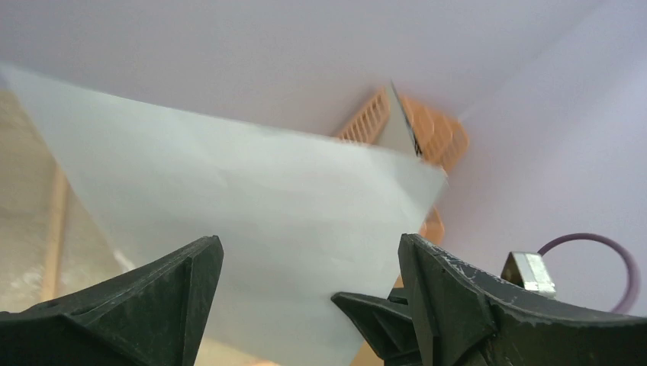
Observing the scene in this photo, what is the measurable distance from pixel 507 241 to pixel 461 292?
2.884 ft

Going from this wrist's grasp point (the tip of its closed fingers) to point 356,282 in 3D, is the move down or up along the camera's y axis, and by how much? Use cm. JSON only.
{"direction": "down", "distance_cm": 6.1}

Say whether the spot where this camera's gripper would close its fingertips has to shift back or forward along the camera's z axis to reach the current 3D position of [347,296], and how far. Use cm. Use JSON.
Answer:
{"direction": "forward", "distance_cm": 14.5}

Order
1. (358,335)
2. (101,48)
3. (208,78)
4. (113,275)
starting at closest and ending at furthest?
(358,335)
(113,275)
(101,48)
(208,78)

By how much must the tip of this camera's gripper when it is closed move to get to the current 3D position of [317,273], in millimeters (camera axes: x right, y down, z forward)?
(-2, 52, 142)

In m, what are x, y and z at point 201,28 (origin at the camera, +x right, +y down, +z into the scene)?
(-0.233, -0.289, 0.595)

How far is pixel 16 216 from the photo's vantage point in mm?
496

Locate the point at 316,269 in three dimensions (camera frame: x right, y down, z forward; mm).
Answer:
(-11, 73, 288)

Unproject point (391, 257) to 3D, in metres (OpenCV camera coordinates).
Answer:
(0.053, 0.061, 0.280)

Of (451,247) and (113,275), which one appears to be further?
(451,247)

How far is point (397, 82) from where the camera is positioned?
82.0cm

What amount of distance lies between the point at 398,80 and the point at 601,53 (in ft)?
1.468

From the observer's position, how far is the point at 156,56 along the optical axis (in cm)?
62.0

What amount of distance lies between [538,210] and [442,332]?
84.3 cm

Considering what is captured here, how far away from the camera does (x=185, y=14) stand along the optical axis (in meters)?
0.569

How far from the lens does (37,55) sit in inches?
22.47

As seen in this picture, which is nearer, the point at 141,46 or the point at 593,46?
the point at 141,46

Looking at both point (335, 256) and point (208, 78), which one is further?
point (208, 78)

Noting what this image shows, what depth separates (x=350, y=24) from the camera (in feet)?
2.159

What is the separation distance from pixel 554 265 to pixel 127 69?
101.0 centimetres

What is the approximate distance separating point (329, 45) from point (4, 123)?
1.976ft

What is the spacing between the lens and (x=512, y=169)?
0.859 meters

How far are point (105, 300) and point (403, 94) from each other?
2.840 ft

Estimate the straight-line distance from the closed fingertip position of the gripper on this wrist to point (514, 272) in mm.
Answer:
206

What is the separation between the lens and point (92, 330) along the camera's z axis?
67mm

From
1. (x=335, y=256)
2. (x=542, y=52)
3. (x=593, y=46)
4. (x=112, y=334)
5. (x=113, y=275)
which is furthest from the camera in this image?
(x=542, y=52)

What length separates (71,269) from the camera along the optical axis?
500mm
